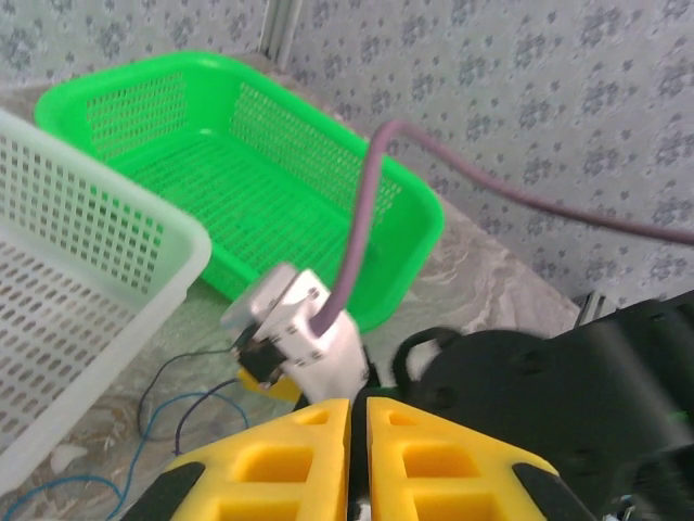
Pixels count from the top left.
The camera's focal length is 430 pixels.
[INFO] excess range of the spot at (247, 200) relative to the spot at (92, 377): 28 centimeters.
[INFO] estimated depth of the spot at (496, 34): 61 centimeters.
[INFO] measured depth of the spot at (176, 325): 39 centimeters.
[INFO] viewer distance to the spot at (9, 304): 34 centimeters.
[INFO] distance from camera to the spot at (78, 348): 34 centimeters.
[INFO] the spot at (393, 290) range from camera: 39 centimeters.
